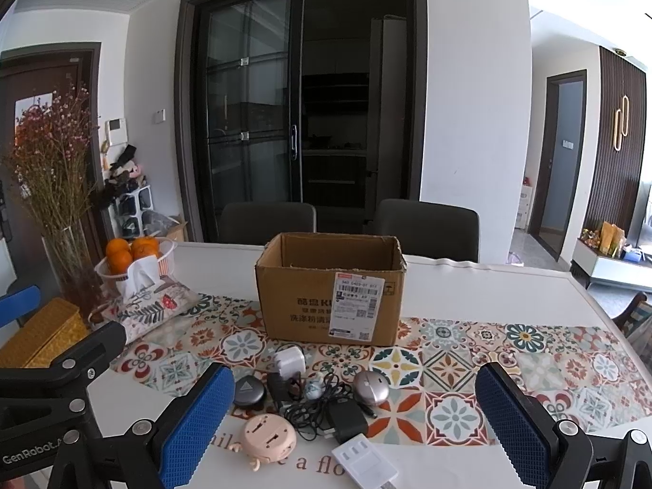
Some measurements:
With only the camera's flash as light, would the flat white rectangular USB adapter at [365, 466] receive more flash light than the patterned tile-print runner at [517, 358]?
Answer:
yes
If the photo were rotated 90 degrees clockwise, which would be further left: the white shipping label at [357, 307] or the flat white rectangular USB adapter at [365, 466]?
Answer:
the flat white rectangular USB adapter
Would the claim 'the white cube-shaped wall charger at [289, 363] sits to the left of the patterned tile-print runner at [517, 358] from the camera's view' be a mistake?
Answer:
no
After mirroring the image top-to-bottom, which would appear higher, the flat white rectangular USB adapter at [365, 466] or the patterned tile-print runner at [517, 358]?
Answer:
the flat white rectangular USB adapter
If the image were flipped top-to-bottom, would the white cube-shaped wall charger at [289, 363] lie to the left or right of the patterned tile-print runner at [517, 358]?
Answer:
left
